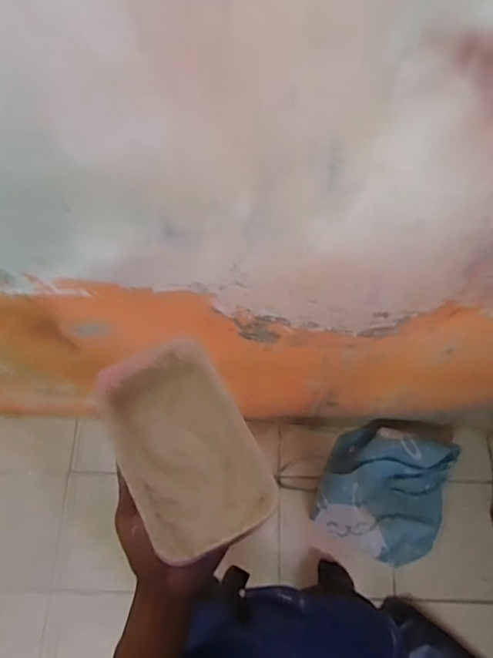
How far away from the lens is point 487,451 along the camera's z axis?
1500 mm

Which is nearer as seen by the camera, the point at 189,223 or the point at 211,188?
the point at 211,188

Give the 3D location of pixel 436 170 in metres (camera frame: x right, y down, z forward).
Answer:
(0.183, -0.152, 0.485)

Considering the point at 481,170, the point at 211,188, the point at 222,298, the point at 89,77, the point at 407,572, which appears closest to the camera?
the point at 89,77

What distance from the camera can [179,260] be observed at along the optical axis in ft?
2.217

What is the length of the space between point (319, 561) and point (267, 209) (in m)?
1.118

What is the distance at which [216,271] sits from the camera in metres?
0.693

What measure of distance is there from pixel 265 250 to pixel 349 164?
7.24 inches

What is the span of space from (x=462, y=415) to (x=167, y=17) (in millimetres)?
1399

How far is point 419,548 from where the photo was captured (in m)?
1.405

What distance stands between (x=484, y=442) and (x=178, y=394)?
127.4cm

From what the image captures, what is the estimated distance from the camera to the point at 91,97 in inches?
16.44

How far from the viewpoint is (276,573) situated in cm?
136.7

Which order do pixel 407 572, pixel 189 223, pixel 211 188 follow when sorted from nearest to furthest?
pixel 211 188
pixel 189 223
pixel 407 572

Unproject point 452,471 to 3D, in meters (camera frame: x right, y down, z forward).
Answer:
(0.597, 0.414, 1.460)

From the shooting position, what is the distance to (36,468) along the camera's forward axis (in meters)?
1.489

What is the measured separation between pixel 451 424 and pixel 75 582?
3.798ft

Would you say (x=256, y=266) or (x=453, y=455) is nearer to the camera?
(x=256, y=266)

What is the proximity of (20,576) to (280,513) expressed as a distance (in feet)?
2.488

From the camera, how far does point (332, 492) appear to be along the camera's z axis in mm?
1411

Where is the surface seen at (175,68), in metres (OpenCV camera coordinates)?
(-0.055, -0.200, 0.388)

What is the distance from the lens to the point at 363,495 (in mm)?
1379
